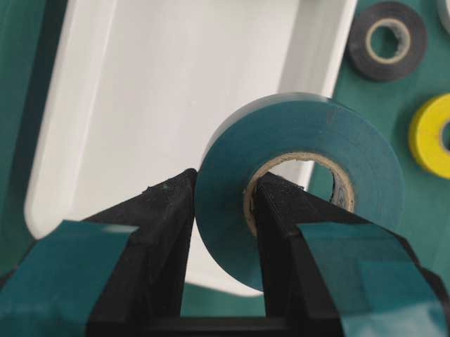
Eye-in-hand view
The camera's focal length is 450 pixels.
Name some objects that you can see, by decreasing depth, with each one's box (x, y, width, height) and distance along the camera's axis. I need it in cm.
white plastic tray: [25, 0, 331, 296]; 40.8 cm
yellow tape roll: [409, 93, 41, 86]; 39.1 cm
black tape roll: [347, 1, 80, 80]; 38.6 cm

